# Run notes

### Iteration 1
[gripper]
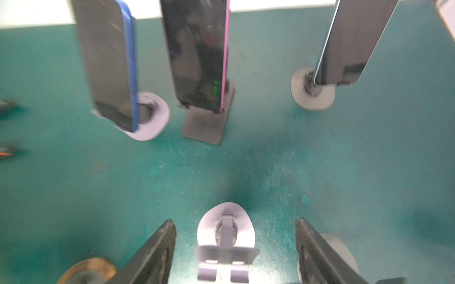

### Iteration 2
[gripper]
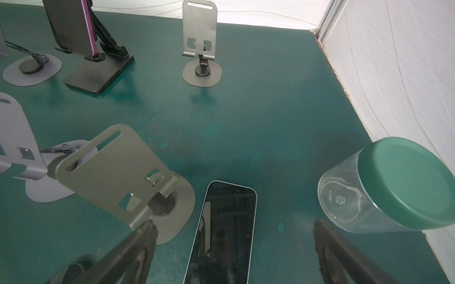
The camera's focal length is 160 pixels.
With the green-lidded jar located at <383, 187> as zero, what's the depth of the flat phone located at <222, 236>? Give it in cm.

That's about 5.8cm.

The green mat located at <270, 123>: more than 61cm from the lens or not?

No

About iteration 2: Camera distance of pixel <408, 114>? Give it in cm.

It's about 30.8cm away.

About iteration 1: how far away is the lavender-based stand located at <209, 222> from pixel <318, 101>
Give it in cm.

About 27.7cm apart.

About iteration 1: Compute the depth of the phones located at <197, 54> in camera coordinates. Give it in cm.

Its depth is about 19.4cm.

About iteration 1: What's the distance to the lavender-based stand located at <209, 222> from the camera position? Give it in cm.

Roughly 24.9cm.

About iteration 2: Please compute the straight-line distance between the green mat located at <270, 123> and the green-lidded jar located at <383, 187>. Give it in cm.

It's about 18.7cm.

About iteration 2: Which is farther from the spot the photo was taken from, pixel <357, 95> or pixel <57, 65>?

Pixel <357, 95>, it's more distant.

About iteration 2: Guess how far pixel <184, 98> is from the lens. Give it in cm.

Around 31.4cm.

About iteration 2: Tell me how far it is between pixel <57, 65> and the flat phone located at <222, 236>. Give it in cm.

Looks like 43.5cm.

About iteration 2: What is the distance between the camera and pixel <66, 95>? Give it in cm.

28.7cm from the camera.

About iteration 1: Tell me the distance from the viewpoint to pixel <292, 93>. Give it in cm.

I'd estimate 30.8cm.

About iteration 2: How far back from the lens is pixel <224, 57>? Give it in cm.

It's roughly 39.2cm from the lens.

